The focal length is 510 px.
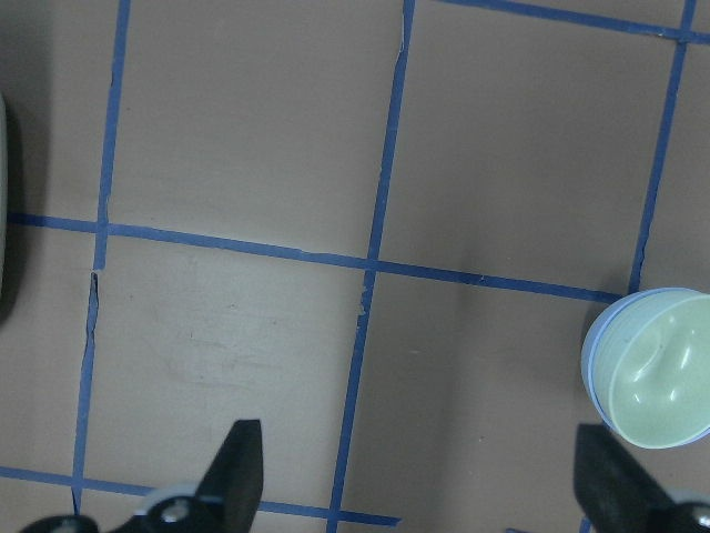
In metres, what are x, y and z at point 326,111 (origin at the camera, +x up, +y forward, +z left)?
(0.139, 0.455, 0.027)

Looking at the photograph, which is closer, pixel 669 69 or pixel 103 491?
pixel 669 69

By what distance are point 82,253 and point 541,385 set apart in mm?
439

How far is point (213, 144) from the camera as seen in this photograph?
0.456 metres

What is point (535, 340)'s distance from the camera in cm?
47.8

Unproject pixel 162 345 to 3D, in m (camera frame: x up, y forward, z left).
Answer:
(-0.071, 0.473, 0.179)

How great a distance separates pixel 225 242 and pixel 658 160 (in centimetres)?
39.7

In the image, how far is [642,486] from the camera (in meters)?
0.112

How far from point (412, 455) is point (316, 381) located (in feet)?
0.379

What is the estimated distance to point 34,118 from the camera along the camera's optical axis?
1.479 feet

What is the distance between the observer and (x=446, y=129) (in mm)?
458

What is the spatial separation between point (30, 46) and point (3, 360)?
28.2 cm

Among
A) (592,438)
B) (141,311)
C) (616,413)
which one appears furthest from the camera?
(141,311)

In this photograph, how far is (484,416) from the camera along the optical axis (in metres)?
0.485

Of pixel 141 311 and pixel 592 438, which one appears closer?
pixel 592 438

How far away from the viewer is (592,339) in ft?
1.422

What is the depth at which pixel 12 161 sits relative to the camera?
0.454 metres

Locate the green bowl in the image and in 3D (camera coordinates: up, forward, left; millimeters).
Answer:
(656, 368), at (-89, 461, -268)
